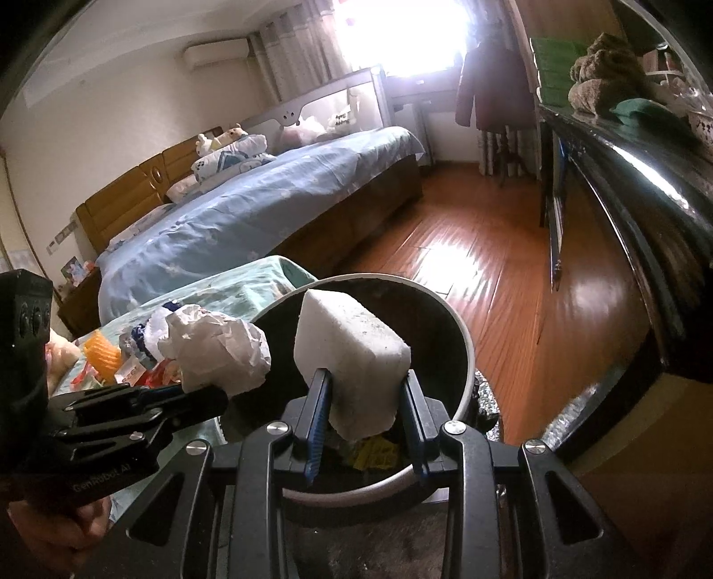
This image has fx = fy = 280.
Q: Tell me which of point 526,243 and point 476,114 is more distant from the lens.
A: point 476,114
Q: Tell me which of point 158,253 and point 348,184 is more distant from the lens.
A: point 348,184
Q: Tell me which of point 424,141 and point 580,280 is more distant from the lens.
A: point 424,141
